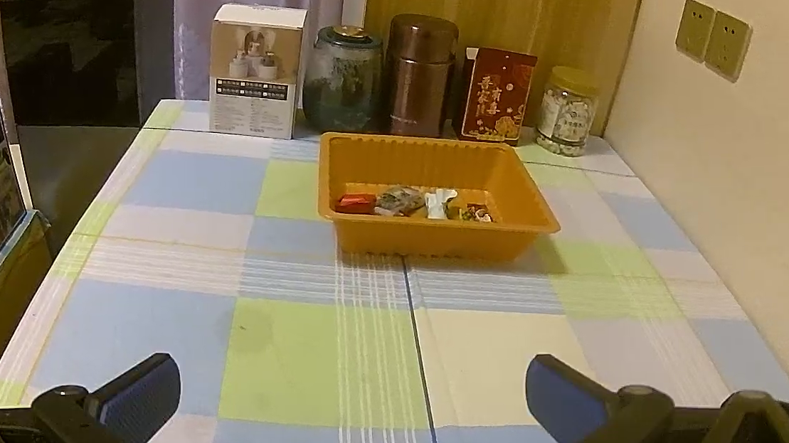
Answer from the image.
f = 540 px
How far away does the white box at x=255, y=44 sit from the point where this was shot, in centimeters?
73.5 centimeters from the camera.
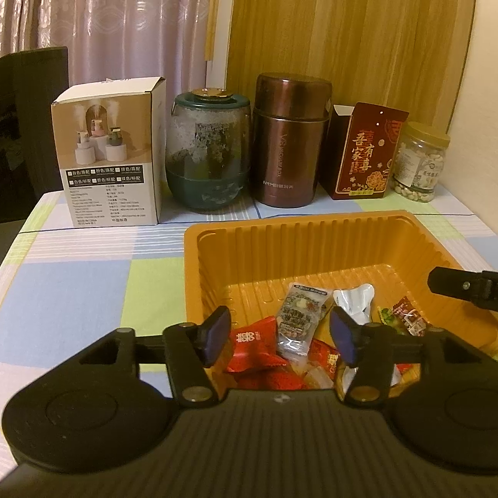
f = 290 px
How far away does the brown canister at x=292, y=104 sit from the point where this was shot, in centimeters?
35.6 centimeters from the camera.
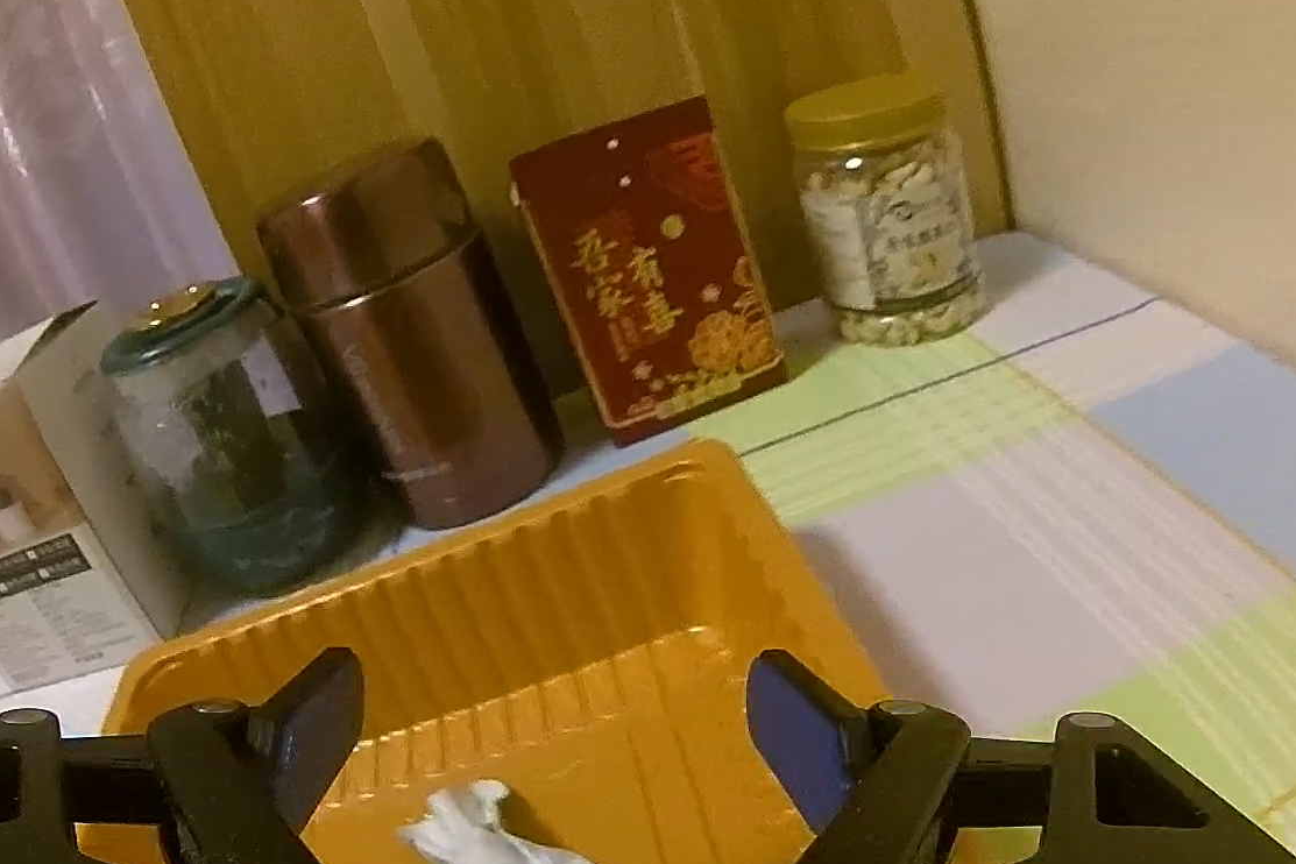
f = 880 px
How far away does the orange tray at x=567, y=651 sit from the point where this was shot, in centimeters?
34.2 centimeters from the camera.
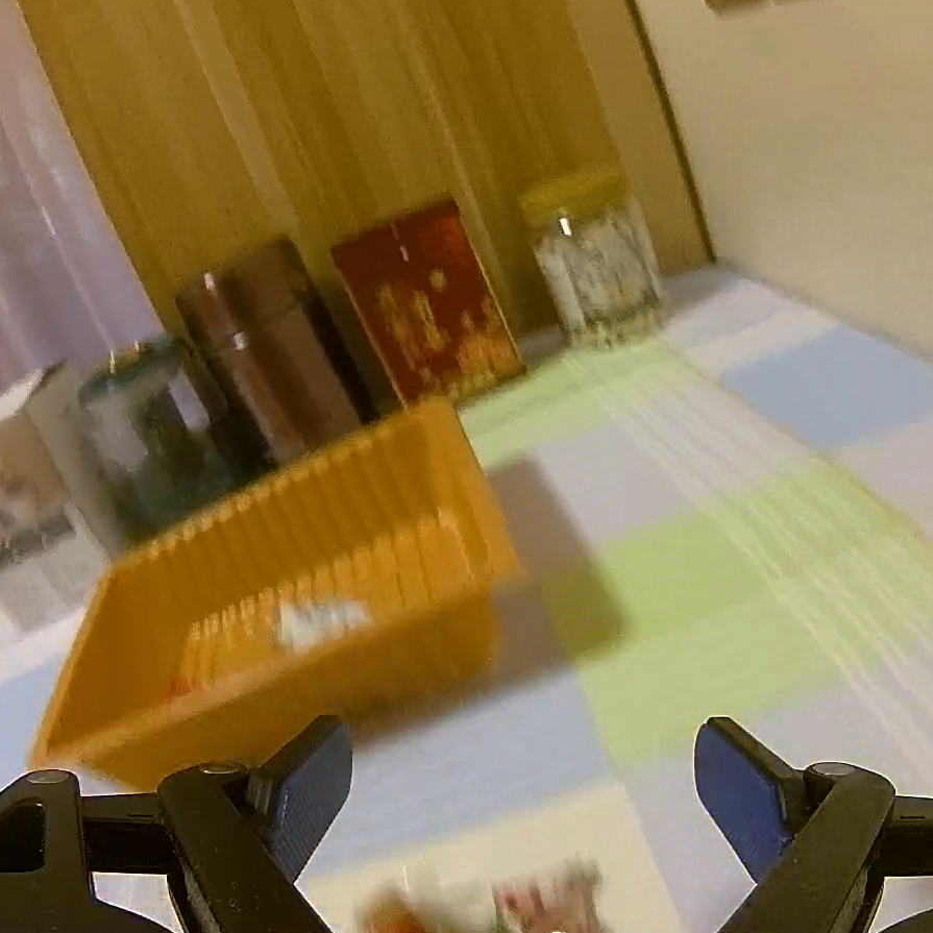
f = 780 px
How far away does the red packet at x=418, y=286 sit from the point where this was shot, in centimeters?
58.7 centimeters from the camera.
